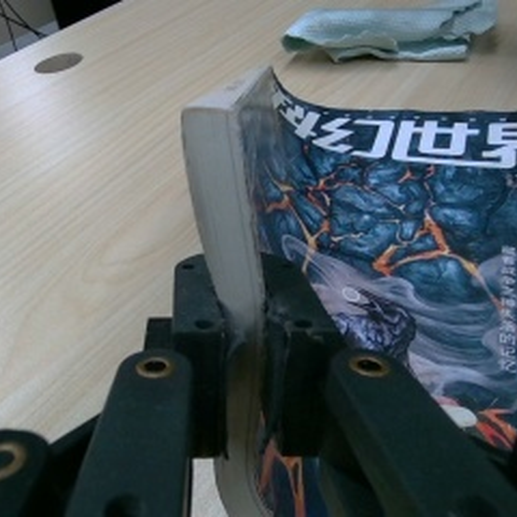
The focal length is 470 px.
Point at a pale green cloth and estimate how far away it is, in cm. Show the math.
Location: (425, 33)
Endpoints: (287, 33), (487, 29)
Size in pixels = sqrt((487 - 287)^2 + (33 - 29)^2) = 200 px
True size: about 15.1 cm
Distance = focal length * true size / size in pixels = 470 * 15.1 / 200 = 35.5 cm
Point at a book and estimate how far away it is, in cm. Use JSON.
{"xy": [431, 210], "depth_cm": 22.6}
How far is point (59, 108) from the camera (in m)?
0.388
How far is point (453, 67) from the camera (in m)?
0.352
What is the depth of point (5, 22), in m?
2.015
